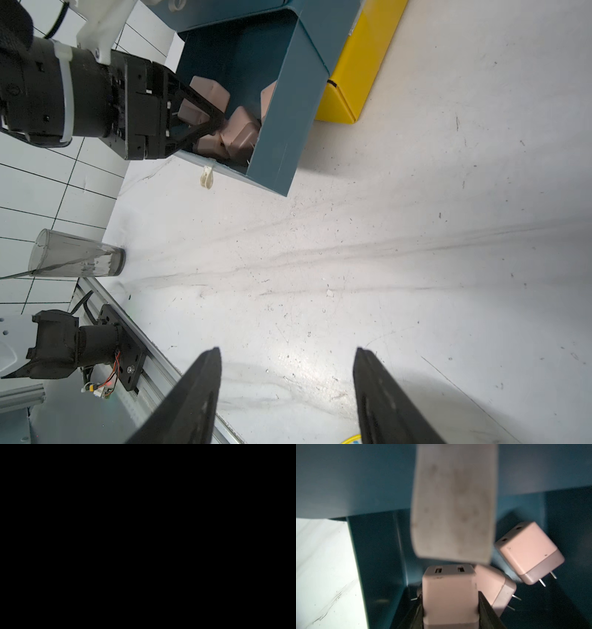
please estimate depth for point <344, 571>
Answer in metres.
0.238

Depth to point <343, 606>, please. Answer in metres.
0.242

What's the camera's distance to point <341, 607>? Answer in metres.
0.242

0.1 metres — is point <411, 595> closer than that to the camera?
nope

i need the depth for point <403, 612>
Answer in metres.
0.204

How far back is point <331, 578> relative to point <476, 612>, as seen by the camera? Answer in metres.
0.168

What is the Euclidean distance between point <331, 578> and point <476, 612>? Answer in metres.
0.340

